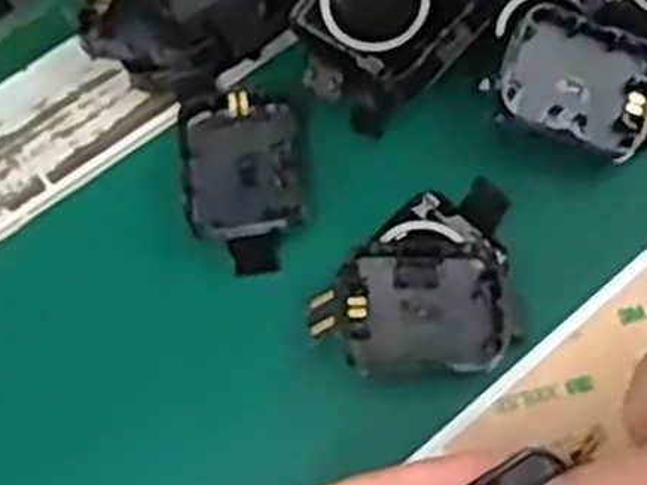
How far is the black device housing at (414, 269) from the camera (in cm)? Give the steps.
Edges: (306, 317), (523, 317)
Physical size ~ 5.6 cm
Size in pixels = 523 - 306 = 217 px
Focal length ~ 1120 px
Distance from the camera = focal length * physical size / size in pixels = 1120 * 5.6 / 217 = 28.9 cm
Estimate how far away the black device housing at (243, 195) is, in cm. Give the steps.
Edges: (242, 89), (242, 277)
Physical size ~ 5.1 cm
Size in pixels = 277 - 89 = 188 px
Distance from the camera = focal length * physical size / size in pixels = 1120 * 5.1 / 188 = 30.4 cm
